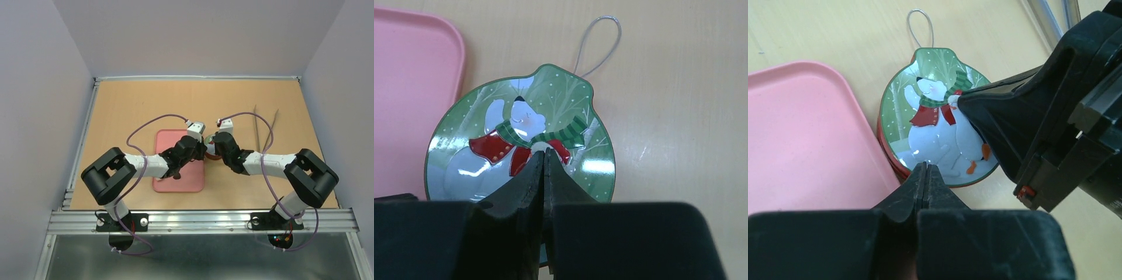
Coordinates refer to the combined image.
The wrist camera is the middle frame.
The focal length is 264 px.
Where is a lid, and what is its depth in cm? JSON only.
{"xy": [467, 154], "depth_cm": 15.0}
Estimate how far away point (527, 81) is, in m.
0.162
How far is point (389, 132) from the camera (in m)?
0.188
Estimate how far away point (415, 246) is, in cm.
3.1
